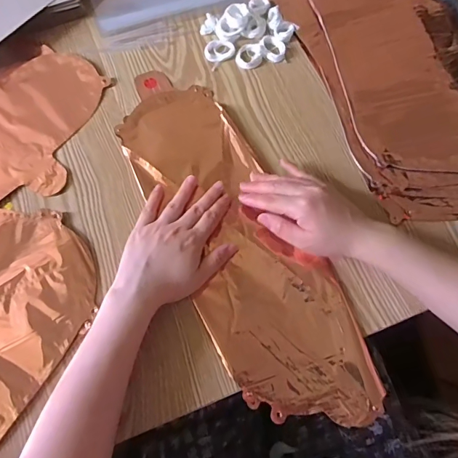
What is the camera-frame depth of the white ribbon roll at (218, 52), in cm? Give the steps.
Opposite edges: (204, 51), (236, 51)
Real size across the line of sight ≈ 4.0 cm
Apparent size = 236 - 204 = 32 px
Focal length ≈ 410 px
Distance from the camera = focal length × real size / apparent size = 410 × 4.0 / 32 = 51.2 cm
